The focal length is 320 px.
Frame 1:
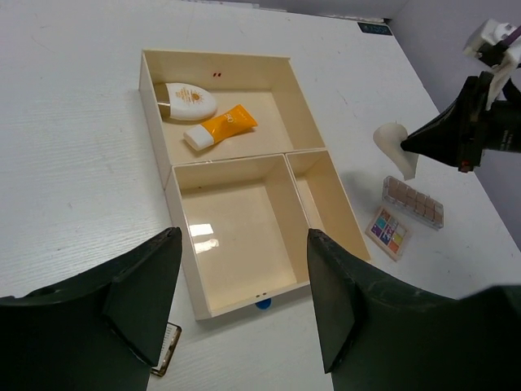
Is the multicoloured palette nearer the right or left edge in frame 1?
Right

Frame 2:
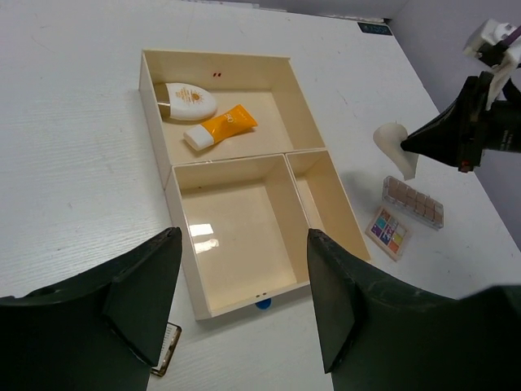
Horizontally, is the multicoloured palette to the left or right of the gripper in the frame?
Right

